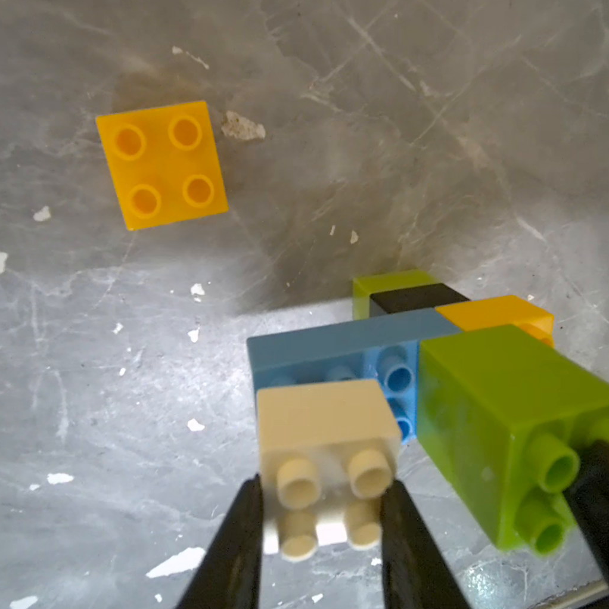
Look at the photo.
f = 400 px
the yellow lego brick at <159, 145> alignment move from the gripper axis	left 0.046m / up 0.068m
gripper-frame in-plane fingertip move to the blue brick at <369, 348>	right 0.016m / up 0.020m
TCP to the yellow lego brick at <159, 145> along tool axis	0.061m
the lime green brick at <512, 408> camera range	0.087m
